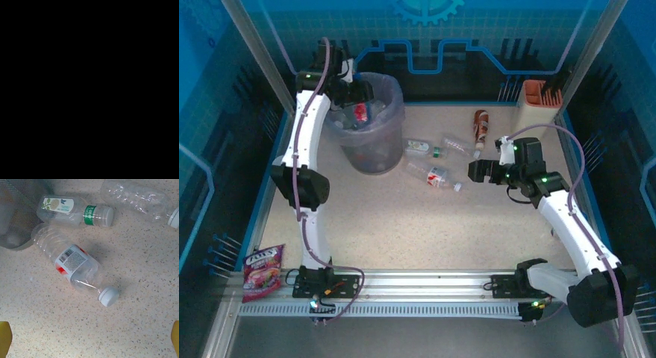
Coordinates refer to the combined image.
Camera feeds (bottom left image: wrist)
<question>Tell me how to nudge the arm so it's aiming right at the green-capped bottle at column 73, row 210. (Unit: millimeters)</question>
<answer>left 33 mm; up 32 mm</answer>
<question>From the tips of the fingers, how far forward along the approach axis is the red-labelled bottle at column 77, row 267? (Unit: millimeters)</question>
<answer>176 mm</answer>
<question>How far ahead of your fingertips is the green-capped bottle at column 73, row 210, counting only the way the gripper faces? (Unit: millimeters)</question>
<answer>274 mm</answer>
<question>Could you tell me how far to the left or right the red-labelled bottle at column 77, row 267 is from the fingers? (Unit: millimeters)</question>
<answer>left 20 mm</answer>
